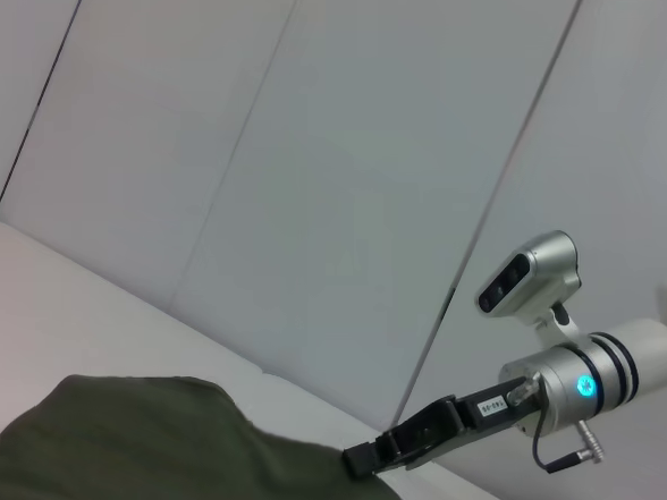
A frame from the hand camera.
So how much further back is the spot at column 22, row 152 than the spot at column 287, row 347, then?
Approximately 21.8 centimeters

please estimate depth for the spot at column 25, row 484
Approximately 38.1 centimeters

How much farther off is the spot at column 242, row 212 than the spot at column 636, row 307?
Approximately 22.4 centimeters

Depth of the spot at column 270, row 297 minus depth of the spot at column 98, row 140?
Approximately -14.9 centimeters

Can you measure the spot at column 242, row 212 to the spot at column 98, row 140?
Approximately 30.0 centimeters

